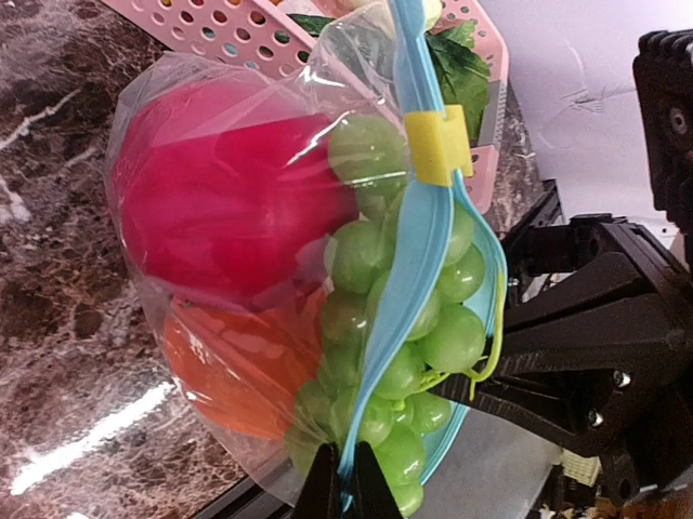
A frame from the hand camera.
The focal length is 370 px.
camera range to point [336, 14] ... 10 inches
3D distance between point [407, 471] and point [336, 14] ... 12 inches
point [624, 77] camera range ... 16 inches
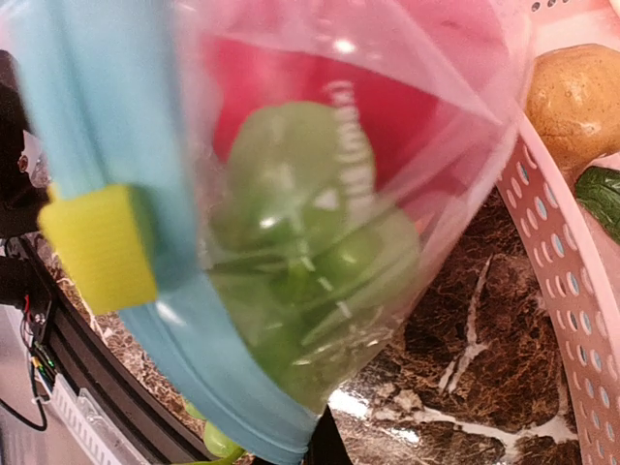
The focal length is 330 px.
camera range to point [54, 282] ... 12 inches
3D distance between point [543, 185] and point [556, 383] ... 4 inches
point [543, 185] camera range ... 3 inches
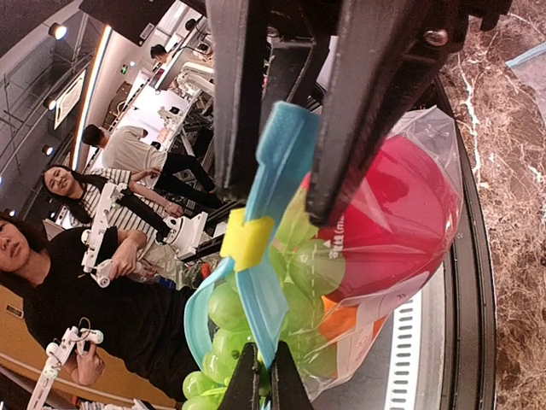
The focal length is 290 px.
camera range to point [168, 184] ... 104 inches
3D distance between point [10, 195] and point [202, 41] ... 187 inches
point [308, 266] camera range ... 4 inches
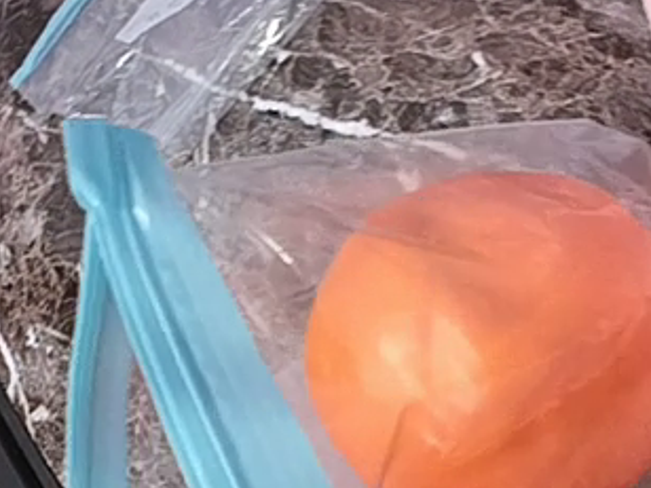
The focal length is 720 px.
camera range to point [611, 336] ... 5 inches
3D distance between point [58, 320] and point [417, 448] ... 10 inches
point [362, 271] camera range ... 5 inches
